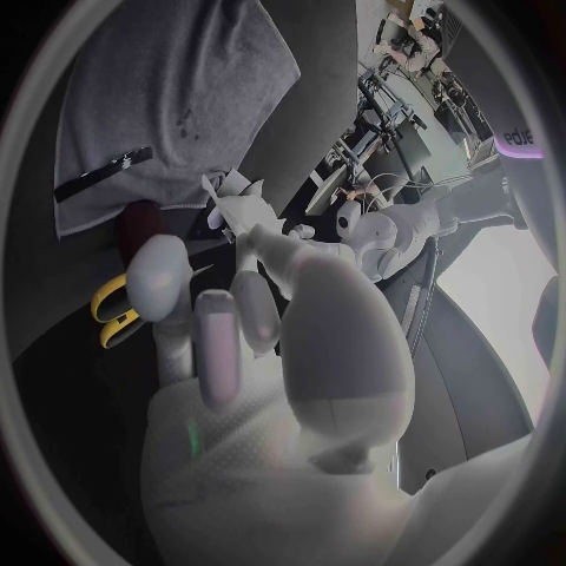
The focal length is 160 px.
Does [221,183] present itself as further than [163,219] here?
Yes

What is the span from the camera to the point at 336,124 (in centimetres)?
43.2

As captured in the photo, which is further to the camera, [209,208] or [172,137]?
[209,208]

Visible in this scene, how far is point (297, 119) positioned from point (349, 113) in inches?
11.85

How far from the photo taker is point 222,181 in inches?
11.01

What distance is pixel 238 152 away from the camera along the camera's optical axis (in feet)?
0.864

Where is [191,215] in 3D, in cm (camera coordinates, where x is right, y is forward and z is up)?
(-18.0, 28.8, 11.2)

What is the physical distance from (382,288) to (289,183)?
220.0 centimetres

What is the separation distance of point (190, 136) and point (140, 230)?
0.411 feet

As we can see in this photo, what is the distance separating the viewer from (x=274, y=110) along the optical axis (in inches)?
9.60

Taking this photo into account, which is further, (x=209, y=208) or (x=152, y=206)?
(x=209, y=208)

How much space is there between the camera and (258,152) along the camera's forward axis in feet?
1.026

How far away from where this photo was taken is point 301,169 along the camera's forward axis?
0.525 metres

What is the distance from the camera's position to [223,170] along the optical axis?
0.266m

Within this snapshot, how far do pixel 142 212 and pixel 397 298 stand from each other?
243.0cm

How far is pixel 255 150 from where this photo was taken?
0.300 meters

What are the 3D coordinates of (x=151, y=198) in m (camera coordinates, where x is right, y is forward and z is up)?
(-0.186, 0.175, 0.099)

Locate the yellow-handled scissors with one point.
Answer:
[107, 316]
